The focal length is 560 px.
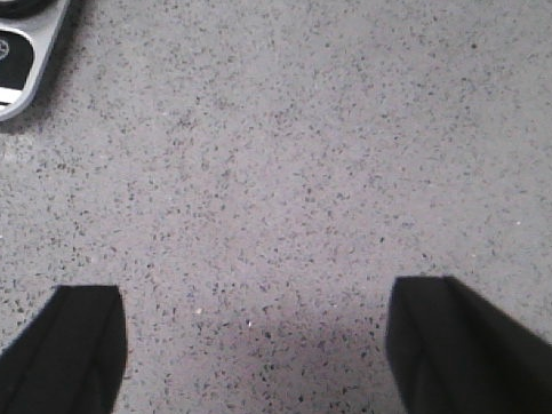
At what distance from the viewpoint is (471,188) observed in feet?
0.96

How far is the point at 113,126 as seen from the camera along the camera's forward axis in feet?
0.93

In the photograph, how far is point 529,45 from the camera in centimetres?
33.2

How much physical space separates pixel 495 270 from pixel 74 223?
0.658 feet

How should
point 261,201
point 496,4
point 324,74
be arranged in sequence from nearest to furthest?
point 261,201 → point 324,74 → point 496,4

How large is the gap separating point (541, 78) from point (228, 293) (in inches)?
8.42

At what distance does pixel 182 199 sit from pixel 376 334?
0.11 meters

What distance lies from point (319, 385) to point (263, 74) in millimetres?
160

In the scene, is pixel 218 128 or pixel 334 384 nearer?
pixel 334 384

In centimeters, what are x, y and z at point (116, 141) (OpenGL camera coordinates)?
(-8.1, 3.3, -28.0)

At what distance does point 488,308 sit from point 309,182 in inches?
7.55

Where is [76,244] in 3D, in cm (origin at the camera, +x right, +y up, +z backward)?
(-9.3, -1.7, -25.9)

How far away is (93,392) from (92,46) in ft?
0.80

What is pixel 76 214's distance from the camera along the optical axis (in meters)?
0.26

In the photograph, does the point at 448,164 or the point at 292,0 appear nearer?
the point at 448,164

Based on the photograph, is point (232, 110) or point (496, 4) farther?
point (496, 4)

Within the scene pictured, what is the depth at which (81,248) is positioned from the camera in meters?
0.26

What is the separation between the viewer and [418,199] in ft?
0.94

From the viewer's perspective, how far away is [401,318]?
4.14 inches

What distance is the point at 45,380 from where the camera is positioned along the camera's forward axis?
8.6 centimetres

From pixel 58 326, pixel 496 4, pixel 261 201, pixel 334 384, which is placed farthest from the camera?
pixel 496 4

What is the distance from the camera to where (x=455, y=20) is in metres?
0.33

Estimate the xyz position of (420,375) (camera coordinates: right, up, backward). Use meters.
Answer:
(0.023, -0.027, -0.095)
